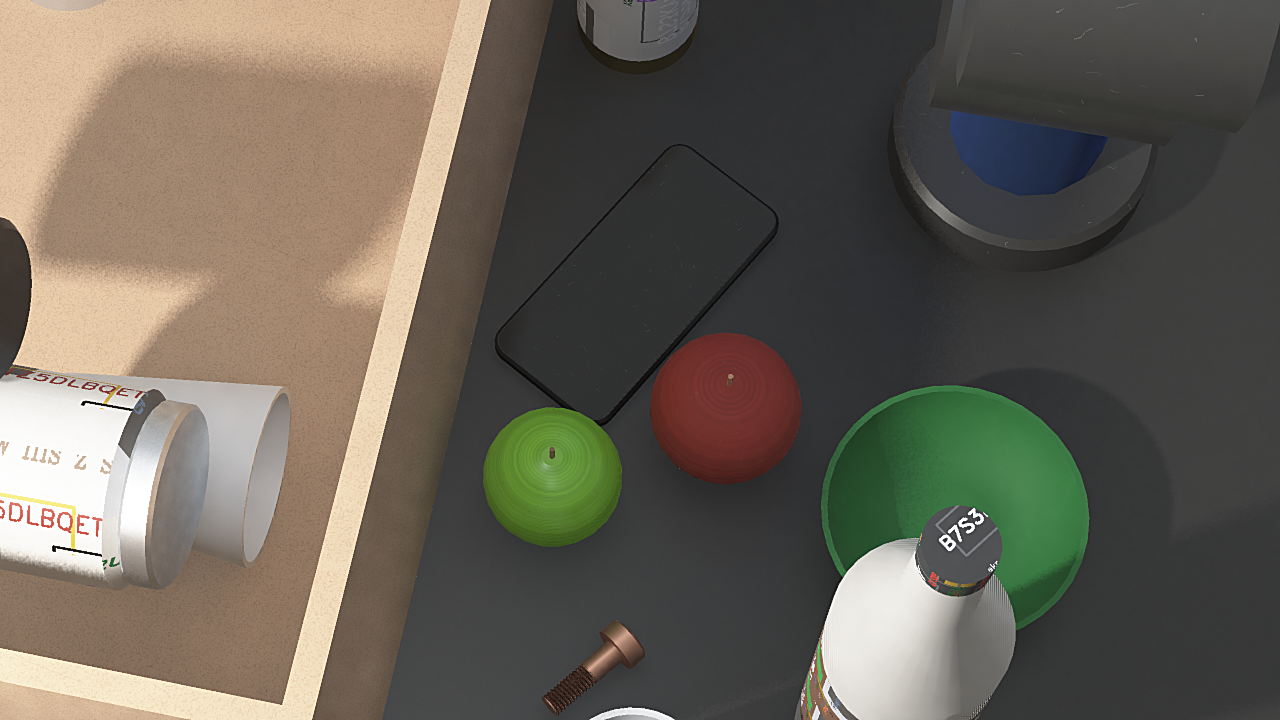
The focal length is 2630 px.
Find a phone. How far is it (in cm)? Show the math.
Location: (636, 284)
Endpoints: (541, 390), (730, 178)
Size in pixels = √((730 - 541)² + (390 - 178)²) = 284 px
Real size ≈ 14.8 cm
Depth = focal length · real size / size in pixels = 2630 · 14.8 / 284 = 137.1 cm
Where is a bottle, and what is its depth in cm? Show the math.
Location: (916, 628)
Endpoints: (829, 613), (1012, 613)
Size in pixels = 1012 - 829 = 183 px
Real size ≈ 7.3 cm
Depth = focal length · real size / size in pixels = 2630 · 7.3 / 183 = 104.9 cm
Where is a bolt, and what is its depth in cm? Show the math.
Location: (597, 666)
Endpoints: (548, 708), (633, 634)
Size in pixels = √((633 - 548)² + (708 - 634)²) = 113 px
Real size ≈ 5.3 cm
Depth = focal length · real size / size in pixels = 2630 · 5.3 / 113 = 123.4 cm
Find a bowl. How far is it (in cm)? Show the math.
Location: (961, 466)
Endpoints: (831, 459), (1087, 535)
Size in pixels = √((1087 - 831)² + (535 - 459)²) = 267 px
Real size ≈ 12.6 cm
Depth = focal length · real size / size in pixels = 2630 · 12.6 / 267 = 124.1 cm
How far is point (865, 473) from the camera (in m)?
1.276
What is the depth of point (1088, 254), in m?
1.326
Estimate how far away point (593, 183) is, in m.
1.343
